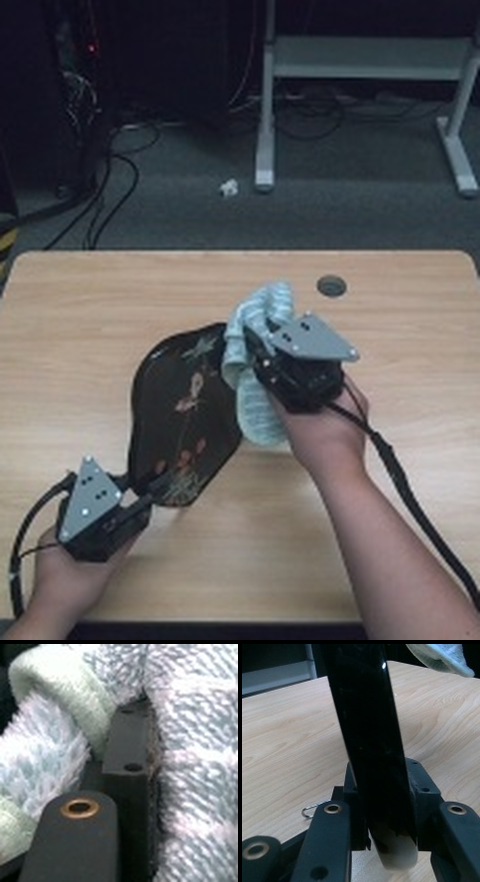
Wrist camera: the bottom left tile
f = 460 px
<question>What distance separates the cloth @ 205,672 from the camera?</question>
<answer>About 86 mm from the camera.</answer>
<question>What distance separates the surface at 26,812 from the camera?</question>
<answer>About 90 mm from the camera.</answer>
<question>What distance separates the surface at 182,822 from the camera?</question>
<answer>About 80 mm from the camera.</answer>
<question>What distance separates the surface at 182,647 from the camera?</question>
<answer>About 88 mm from the camera.</answer>
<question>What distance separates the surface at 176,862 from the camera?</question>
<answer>About 78 mm from the camera.</answer>
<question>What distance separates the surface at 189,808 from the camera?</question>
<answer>About 81 mm from the camera.</answer>
